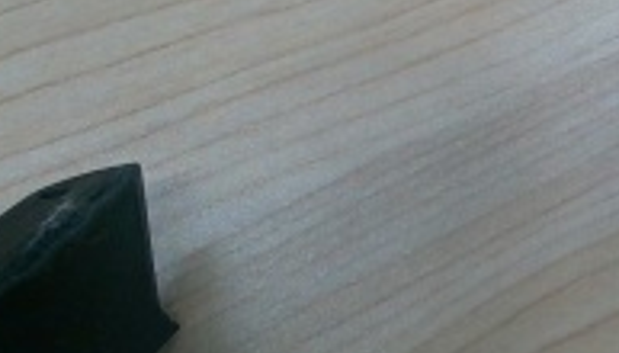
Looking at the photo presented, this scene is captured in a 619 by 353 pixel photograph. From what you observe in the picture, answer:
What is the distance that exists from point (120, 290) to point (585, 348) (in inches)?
2.34

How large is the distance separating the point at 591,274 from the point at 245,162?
54 millimetres

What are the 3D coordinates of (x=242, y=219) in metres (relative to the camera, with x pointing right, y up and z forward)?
(-0.009, -0.006, 0.106)

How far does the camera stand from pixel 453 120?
10.7 cm

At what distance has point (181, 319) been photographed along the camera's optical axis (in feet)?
0.332

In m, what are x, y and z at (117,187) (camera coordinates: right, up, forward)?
(-0.021, -0.001, 0.082)

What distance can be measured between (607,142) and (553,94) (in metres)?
0.012

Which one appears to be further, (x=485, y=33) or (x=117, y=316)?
(x=485, y=33)

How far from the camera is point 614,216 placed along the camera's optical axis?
0.317ft

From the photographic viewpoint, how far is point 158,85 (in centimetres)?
11.8

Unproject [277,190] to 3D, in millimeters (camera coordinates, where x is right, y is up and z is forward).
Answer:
(-4, -2, 107)

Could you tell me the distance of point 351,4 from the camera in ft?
0.390

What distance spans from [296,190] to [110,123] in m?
0.032

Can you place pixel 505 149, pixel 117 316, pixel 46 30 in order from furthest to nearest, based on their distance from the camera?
pixel 46 30, pixel 505 149, pixel 117 316

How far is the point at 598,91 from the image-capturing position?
4.15 inches

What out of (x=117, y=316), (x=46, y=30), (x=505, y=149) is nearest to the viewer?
(x=117, y=316)

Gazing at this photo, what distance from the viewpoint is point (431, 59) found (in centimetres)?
11.2

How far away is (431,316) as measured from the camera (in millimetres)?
95

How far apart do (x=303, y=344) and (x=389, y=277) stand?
0.015 m

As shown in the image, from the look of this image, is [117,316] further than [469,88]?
No

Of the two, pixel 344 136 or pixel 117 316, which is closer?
pixel 117 316

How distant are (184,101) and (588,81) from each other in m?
0.065

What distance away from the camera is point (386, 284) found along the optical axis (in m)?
0.098
